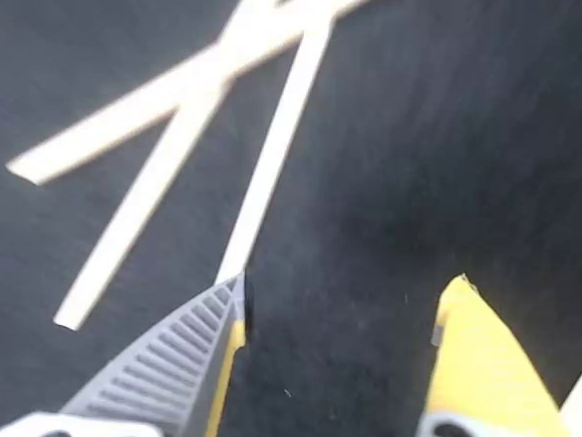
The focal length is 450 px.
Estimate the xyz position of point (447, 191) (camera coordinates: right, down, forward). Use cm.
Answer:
(5.6, -1.0, 16.4)

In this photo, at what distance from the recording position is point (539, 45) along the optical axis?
0.150 metres

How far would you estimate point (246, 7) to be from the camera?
0.146 metres

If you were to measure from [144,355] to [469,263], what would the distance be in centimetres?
12.5

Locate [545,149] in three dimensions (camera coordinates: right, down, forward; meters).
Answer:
(0.087, -0.024, 0.160)

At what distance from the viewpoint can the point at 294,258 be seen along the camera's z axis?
171 mm

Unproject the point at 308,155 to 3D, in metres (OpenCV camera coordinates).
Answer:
(0.006, -0.022, 0.161)

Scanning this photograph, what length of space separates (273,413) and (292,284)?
5.8 cm

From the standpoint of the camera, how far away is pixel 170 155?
0.160 metres

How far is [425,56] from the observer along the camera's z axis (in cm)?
15.1

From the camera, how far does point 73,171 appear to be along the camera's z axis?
16.2 cm

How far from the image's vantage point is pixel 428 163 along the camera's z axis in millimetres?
161

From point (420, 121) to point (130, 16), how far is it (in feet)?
0.337

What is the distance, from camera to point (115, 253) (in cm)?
17.1

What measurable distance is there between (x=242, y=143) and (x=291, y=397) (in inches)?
4.14

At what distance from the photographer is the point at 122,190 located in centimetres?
16.4

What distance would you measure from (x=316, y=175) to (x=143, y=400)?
10.1 cm

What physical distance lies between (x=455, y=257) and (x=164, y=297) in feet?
0.366
